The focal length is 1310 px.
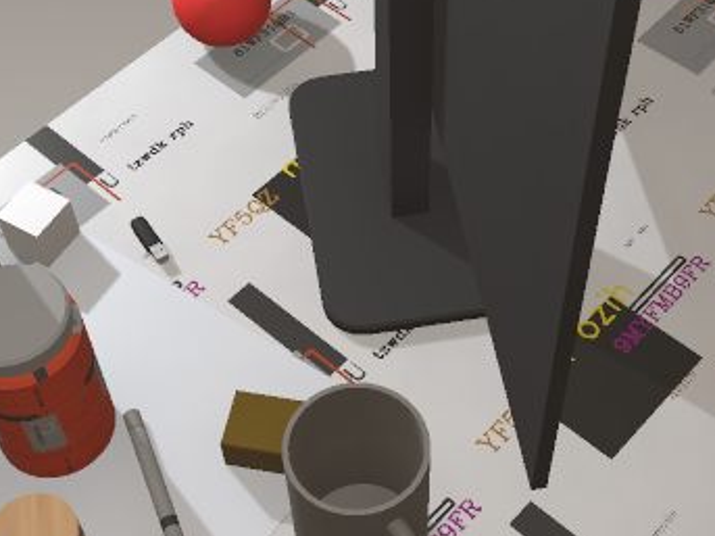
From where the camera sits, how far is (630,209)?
34.42 inches

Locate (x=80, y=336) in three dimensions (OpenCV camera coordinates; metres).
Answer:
(-0.148, 0.037, 0.699)

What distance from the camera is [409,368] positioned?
80.8 cm

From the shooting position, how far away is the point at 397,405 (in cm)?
67.0

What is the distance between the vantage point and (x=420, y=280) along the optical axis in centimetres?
83.4

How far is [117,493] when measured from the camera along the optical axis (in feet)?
2.506

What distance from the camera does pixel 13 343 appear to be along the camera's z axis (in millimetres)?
674

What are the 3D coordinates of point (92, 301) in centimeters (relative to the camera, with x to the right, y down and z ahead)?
(-17.1, 2.2, 84.4)

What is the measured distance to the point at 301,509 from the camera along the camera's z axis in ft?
2.143

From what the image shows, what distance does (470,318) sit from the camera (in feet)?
2.701

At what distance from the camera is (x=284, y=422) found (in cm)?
75.8
